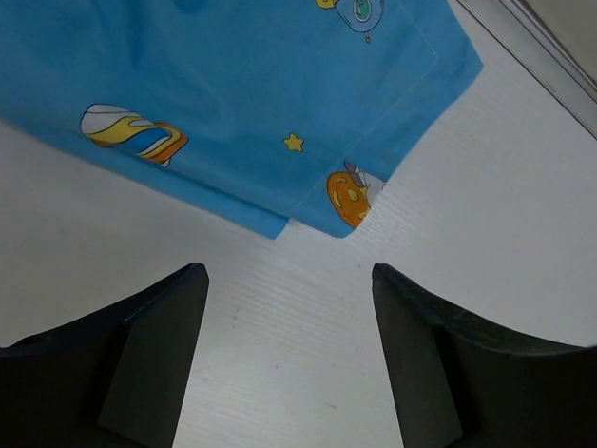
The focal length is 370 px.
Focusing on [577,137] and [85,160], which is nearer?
[85,160]

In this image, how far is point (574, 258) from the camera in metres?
0.307

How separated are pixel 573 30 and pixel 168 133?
0.935 ft

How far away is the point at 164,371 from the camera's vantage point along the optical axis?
10.3cm

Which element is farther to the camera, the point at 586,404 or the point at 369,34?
the point at 369,34

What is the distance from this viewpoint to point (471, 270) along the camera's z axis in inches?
10.70

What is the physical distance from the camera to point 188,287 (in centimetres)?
12.5

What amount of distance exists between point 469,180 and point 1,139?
27.4cm

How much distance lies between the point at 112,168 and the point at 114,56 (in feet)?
0.172

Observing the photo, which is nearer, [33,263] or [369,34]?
[33,263]

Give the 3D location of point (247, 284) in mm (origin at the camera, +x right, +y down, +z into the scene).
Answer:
(-30, 36, 220)

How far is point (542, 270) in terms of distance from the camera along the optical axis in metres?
0.296

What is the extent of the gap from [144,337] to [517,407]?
0.079m

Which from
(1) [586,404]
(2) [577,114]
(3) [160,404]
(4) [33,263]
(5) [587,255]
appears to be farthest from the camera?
(5) [587,255]

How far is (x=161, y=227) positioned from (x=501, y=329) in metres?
0.171

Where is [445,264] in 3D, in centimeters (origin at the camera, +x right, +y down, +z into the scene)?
(10.5, 2.9, 26.3)

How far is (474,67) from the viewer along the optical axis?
241 mm

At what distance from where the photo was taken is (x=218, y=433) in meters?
0.228

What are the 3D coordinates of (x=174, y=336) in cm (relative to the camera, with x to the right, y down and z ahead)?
(-3.7, 3.4, 11.1)

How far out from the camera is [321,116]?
8.55 inches

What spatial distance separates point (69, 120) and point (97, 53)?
3.3 centimetres

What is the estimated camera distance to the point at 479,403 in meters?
0.060

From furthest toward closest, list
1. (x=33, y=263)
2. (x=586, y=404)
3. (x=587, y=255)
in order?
(x=587, y=255)
(x=33, y=263)
(x=586, y=404)
